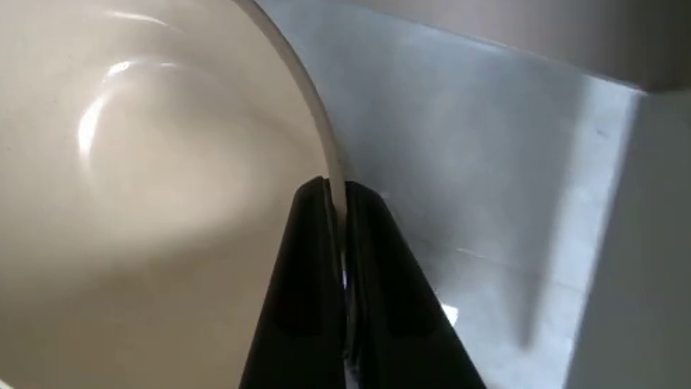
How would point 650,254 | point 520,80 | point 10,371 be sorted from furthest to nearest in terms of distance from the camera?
point 520,80, point 650,254, point 10,371

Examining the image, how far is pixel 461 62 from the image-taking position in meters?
0.616

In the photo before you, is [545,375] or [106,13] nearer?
[106,13]

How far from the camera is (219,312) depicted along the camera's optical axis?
17.1 cm

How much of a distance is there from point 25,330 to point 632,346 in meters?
0.480

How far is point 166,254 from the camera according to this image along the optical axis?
18.5 cm

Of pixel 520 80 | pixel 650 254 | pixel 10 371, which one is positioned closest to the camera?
pixel 10 371

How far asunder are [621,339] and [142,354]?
457 mm

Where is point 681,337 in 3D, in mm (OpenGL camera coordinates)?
(255, -110, -375)

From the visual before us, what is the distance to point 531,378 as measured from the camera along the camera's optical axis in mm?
711

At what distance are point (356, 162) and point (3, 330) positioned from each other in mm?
522

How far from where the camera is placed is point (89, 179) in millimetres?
180

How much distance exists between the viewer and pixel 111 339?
16.4 centimetres

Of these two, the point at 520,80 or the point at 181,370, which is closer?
the point at 181,370

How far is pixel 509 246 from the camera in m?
0.667

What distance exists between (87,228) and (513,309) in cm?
63.4

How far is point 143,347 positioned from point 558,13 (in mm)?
480

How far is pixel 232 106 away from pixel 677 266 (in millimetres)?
386

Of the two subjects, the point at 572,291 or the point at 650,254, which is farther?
the point at 572,291

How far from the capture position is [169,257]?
18.5 centimetres

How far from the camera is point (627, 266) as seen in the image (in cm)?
46.2

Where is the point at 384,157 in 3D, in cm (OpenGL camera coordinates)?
(5.0, 5.0, -64.3)

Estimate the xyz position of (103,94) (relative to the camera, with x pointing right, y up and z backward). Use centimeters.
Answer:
(-9.5, 3.9, -17.4)
